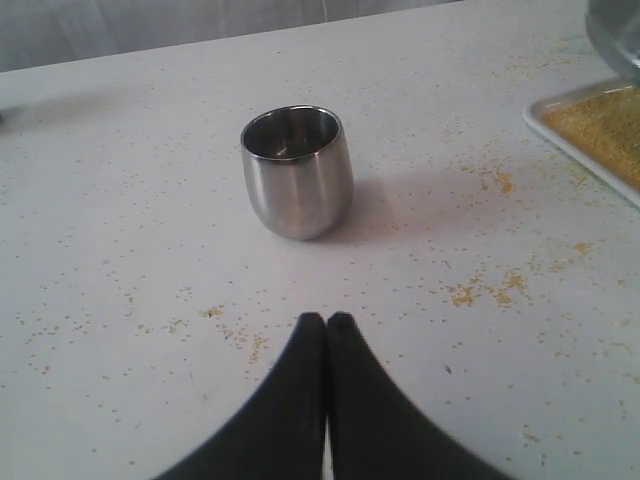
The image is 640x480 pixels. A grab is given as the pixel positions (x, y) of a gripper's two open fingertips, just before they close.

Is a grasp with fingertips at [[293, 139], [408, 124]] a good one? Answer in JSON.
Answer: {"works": false, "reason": "finger_hits_object"}

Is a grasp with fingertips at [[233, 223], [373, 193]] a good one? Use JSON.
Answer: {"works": false, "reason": "slips"}

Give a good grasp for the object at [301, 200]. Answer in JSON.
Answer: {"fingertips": [[232, 178], [360, 156]]}

